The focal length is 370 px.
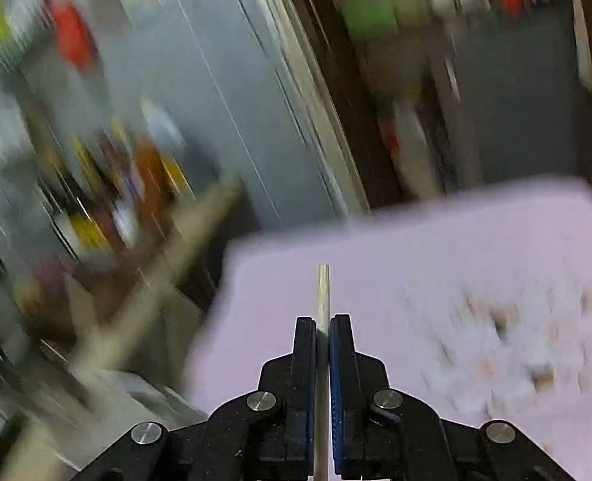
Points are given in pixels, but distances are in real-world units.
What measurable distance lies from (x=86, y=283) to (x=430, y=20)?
1.84 m

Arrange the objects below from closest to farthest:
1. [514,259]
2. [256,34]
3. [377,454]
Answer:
[377,454], [514,259], [256,34]

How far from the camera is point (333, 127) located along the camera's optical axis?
765mm

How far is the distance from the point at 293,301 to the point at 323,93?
19.61 inches

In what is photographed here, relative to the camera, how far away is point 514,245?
0.34 metres

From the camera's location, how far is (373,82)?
1.78m

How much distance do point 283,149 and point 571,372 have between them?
2.336 feet

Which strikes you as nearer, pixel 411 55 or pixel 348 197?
pixel 348 197

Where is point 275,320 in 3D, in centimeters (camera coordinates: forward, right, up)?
(40.7, -2.3, -9.0)

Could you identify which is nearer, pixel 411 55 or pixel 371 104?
pixel 371 104

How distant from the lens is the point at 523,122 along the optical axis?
3.120 feet

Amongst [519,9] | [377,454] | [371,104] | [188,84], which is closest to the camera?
[377,454]

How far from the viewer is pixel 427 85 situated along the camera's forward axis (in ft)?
5.07

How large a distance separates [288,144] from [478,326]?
610 mm

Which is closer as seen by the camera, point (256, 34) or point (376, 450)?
point (376, 450)

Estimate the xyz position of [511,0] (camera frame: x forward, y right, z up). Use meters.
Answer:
(0.834, 0.672, 0.760)

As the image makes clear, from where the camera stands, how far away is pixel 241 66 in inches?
27.97

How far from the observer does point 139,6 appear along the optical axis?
2.131 ft

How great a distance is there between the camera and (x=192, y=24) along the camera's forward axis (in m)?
0.67

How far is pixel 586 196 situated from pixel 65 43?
1040mm

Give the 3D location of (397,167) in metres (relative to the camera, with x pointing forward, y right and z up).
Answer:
(1.667, 0.473, 0.344)

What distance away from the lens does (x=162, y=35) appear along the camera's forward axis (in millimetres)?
688

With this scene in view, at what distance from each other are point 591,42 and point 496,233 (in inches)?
26.76
